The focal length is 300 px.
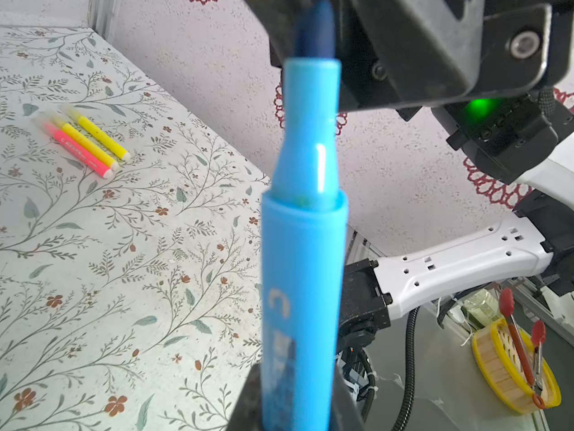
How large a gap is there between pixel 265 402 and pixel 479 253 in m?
0.374

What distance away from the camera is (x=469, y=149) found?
204 millimetres

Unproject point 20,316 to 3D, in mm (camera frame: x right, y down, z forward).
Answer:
(-266, 94, 318)

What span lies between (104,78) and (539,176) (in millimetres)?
720

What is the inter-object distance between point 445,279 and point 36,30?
0.832 m

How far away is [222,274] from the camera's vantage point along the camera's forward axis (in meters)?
0.468

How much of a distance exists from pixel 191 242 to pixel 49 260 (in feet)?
0.559

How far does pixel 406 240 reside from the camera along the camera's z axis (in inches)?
27.19

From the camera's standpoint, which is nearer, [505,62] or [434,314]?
[505,62]

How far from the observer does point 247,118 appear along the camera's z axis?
0.719m

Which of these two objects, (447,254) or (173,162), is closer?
(447,254)

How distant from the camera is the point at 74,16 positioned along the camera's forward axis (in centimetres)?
69.9

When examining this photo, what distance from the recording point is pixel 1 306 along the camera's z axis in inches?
12.39

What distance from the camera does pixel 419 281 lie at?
14.49 inches

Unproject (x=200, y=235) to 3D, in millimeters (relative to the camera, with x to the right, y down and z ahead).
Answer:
(-138, 29, 493)

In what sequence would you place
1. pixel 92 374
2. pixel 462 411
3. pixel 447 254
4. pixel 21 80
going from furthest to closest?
pixel 462 411 → pixel 21 80 → pixel 447 254 → pixel 92 374

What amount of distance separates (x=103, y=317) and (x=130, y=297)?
0.035m

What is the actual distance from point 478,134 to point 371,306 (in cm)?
23.4

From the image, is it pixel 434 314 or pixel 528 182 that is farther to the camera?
pixel 434 314

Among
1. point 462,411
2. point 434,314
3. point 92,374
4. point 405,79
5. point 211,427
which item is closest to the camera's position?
point 405,79

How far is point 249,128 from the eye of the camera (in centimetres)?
72.7

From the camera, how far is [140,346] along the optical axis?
0.354m

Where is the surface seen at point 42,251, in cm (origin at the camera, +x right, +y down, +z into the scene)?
(-28.2, 3.8, 36.5)
